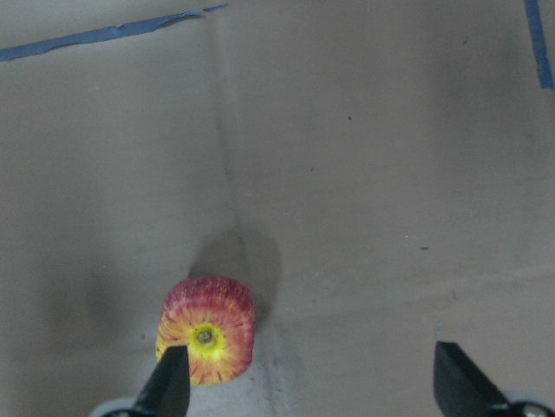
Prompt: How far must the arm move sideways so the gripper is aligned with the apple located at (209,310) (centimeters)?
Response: Left by 5.4cm.

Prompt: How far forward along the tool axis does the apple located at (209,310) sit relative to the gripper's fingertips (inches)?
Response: 3.0in.

